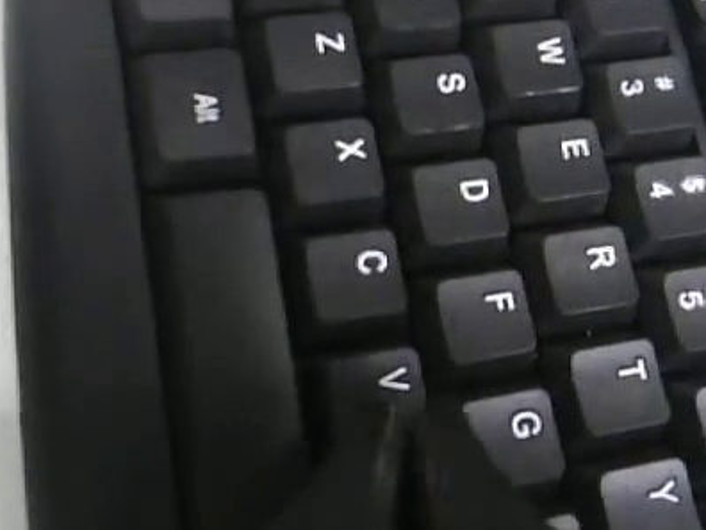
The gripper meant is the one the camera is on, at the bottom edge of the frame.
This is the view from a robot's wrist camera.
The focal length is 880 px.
- Is the closest approach of the TCP's axis to the keyboard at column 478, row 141 within 2 cm?
- no
- Let me know the depth of the keyboard. No need to be exact. Tell me briefly.
- Approximately 15 cm.
